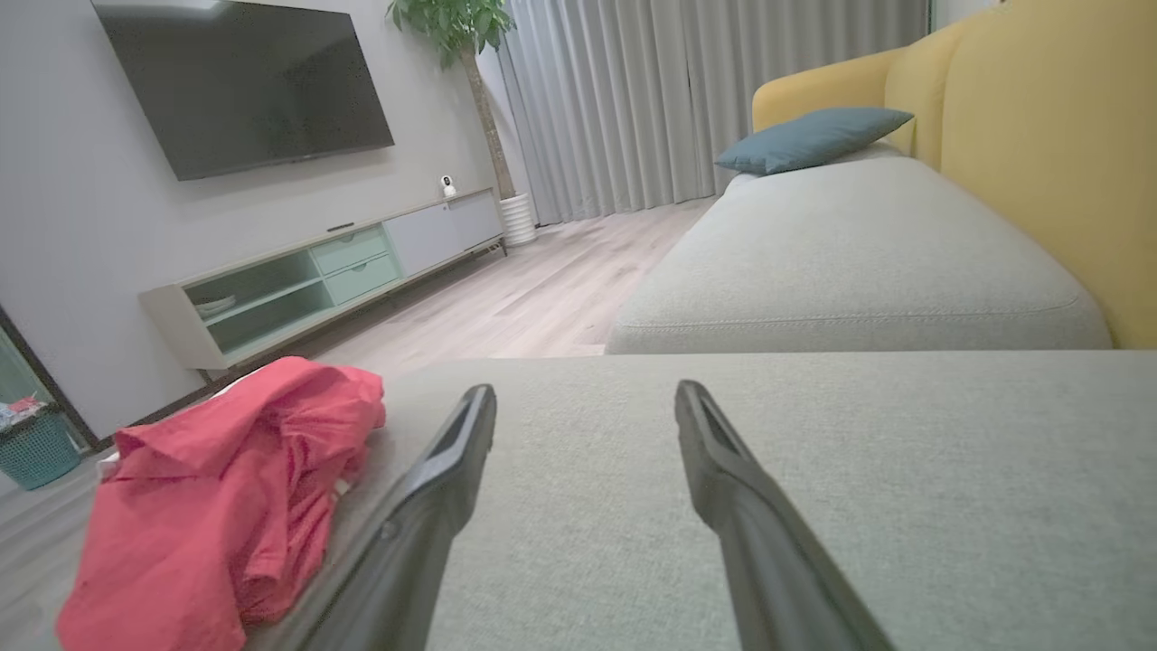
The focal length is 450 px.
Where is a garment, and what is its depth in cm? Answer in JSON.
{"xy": [214, 500], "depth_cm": 25.5}
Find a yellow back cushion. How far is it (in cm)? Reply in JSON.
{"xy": [1050, 96], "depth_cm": 56.4}
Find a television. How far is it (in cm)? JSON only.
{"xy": [247, 70], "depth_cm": 199.4}
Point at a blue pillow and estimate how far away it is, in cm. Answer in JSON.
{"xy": [801, 143], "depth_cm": 137.7}
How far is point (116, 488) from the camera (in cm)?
26.5
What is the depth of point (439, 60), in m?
3.12
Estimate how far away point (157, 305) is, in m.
1.72
